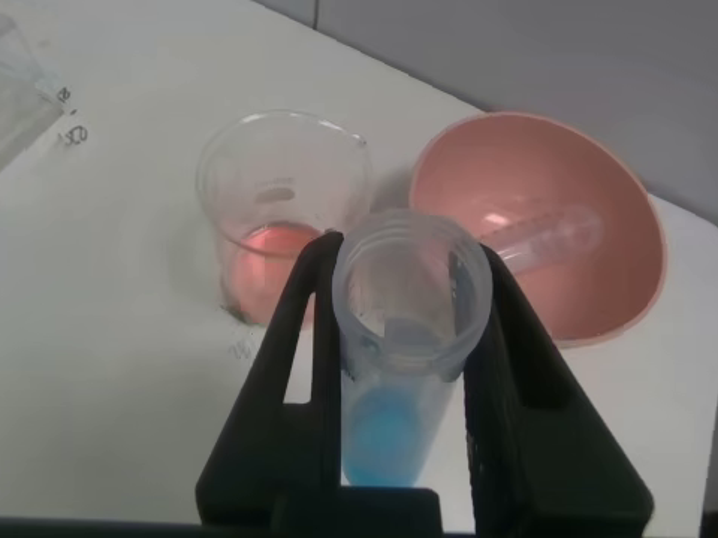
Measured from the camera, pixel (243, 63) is 38.8 centimeters away.
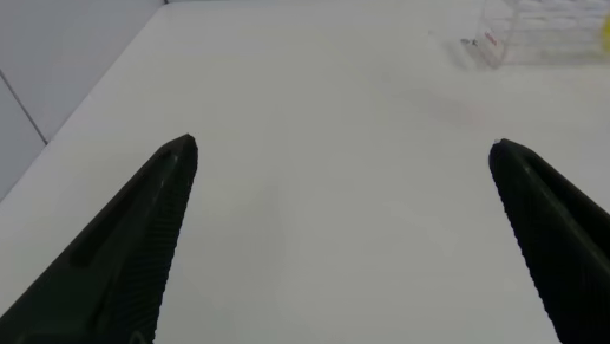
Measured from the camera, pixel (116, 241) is 7.8 centimeters away.
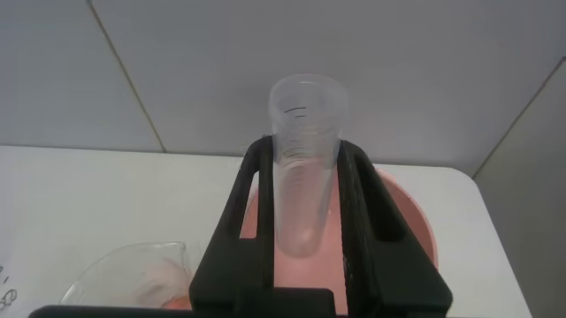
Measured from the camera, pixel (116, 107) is 33.3 centimeters away.
